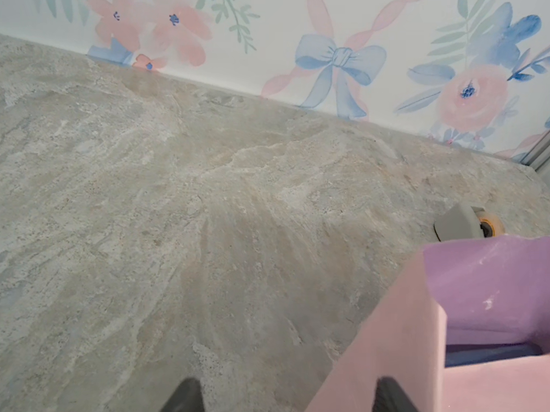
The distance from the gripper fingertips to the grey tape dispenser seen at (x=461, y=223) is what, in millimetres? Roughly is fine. ~402 mm
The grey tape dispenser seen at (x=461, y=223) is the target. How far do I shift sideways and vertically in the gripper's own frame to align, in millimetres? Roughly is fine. 202 mm to the right, 154 mm down
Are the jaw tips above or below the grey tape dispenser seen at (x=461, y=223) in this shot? below
